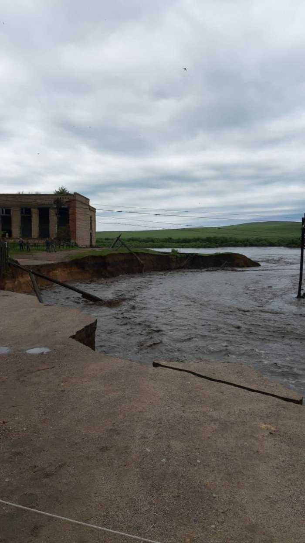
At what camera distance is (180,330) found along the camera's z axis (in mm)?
10727

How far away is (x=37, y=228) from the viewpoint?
37.9 metres

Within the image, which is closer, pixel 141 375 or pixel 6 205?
pixel 141 375

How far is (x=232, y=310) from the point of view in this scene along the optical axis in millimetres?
14539

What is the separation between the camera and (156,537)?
2016mm

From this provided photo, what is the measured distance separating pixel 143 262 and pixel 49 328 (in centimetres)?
2364

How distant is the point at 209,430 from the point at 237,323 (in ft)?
29.7

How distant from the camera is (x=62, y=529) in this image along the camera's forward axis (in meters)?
2.06

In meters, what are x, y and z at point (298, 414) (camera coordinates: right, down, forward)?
(1.48, 1.44, 3.53)

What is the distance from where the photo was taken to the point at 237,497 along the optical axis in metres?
2.32

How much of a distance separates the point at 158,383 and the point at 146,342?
516 centimetres

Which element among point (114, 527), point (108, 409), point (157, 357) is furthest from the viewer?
point (157, 357)

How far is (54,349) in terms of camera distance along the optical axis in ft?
18.4

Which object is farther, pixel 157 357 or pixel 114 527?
pixel 157 357

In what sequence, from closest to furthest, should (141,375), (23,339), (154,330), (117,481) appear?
1. (117,481)
2. (141,375)
3. (23,339)
4. (154,330)

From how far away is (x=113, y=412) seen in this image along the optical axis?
3.50 metres

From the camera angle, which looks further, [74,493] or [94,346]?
[94,346]

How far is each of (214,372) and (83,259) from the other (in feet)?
65.1

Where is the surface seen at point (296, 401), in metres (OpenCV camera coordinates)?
(1.61, 1.45, 3.90)

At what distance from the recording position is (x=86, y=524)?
82.0 inches

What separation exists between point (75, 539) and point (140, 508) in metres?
0.43

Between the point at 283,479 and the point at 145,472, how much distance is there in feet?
3.28

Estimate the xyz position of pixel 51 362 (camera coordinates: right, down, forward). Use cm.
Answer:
(-147, 132, 508)
